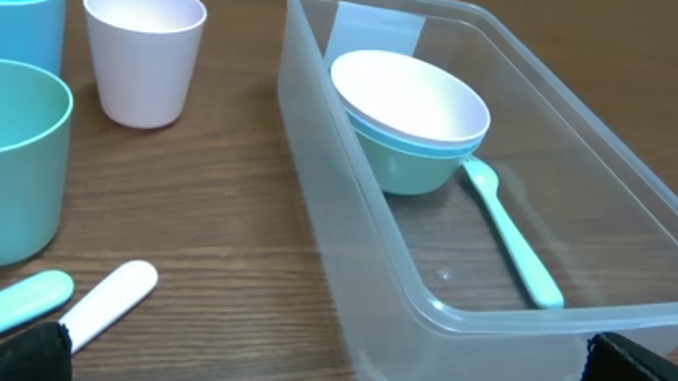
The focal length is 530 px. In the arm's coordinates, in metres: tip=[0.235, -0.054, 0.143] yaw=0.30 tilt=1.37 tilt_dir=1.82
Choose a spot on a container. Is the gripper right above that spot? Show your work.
Container: pixel (456, 351)
Going straight down, the gripper lands: below the picture
Error right in the picture ≈ 0.070 m
Error up in the picture ≈ 0.059 m
Picture right, in the arm's axes = (cos(yaw), sin(yaw)) = (cos(0.30), sin(0.30)) = (0.955, 0.296)
Picture up, in the arm's axes = (-sin(yaw), cos(yaw)) = (-0.296, 0.955)
Move = error right · picture right + error up · picture up = 0.070 · (0.955, 0.296) + 0.059 · (-0.296, 0.955) = (0.049, 0.077) m
Goal = tip + move = (0.235, -0.054) + (0.049, 0.077) = (0.284, 0.023) m
Distance to move = √(0.049² + 0.077²) = 0.091 m
Lined up (within 0.02 m)? 0.091 ≥ 0.02, so no
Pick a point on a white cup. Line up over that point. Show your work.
White cup: pixel (144, 16)
Going straight down, the gripper lands: below the picture
Error right in the picture ≈ -0.114 m
Error up in the picture ≈ 0.302 m
Picture right, in the arm's axes = (cos(yaw), sin(yaw)) = (cos(0.30), sin(0.30)) = (0.955, 0.296)
Picture up, in the arm's axes = (-sin(yaw), cos(yaw)) = (-0.296, 0.955)
Move = error right · picture right + error up · picture up = -0.114 · (0.955, 0.296) + 0.302 · (-0.296, 0.955) = (-0.198, 0.255) m
Goal = tip + move = (0.235, -0.054) + (-0.198, 0.255) = (0.037, 0.201) m
Distance to move = √((-0.198)² + 0.255²) = 0.323 m
Lined up to begin with (within 0.02 m)? 0.323 ≥ 0.02, so no
